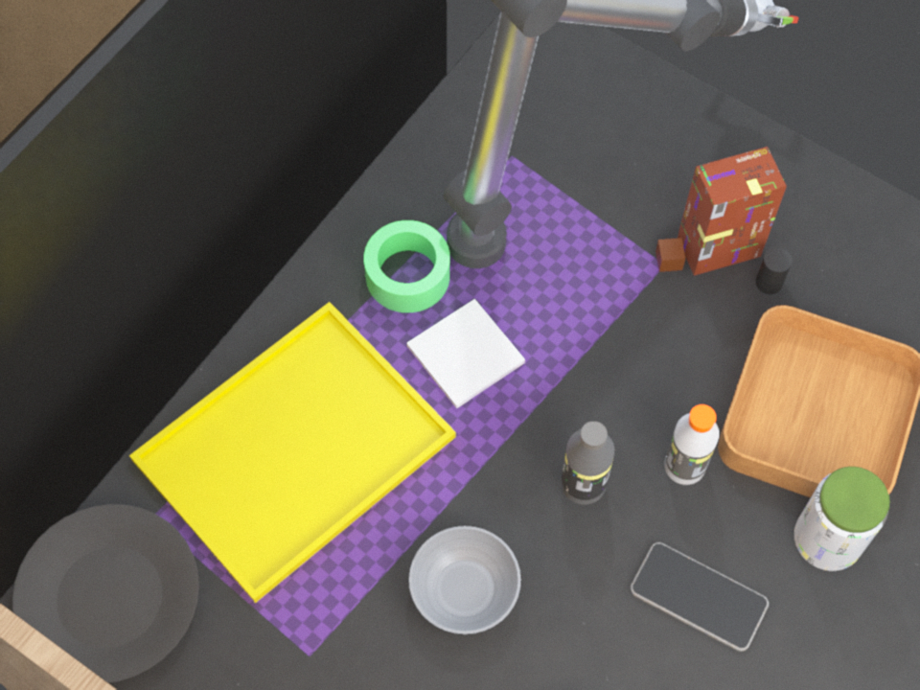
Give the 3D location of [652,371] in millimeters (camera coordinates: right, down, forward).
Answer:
(245, 34, 1975)

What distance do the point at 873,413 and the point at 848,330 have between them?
10.9 cm

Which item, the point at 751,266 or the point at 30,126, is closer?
the point at 30,126

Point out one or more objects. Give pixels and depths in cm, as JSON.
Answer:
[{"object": "box", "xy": [730, 210], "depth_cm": 190.1}]

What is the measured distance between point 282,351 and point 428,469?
0.811 ft

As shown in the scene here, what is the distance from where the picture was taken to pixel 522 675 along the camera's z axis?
1803 mm

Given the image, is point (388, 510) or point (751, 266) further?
point (751, 266)

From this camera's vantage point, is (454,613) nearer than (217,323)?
Yes

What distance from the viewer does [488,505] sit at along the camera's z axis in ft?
6.214

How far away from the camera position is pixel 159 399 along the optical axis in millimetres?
2300

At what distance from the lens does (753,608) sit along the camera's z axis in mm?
1831

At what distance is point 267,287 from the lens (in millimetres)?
2025

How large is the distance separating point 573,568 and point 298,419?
389mm

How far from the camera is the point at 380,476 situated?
1906mm

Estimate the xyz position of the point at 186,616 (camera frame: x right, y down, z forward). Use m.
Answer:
(-0.319, 0.317, 1.809)

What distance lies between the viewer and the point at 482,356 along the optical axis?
1.972 meters

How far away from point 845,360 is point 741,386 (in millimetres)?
141

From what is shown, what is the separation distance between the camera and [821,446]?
192.8 centimetres
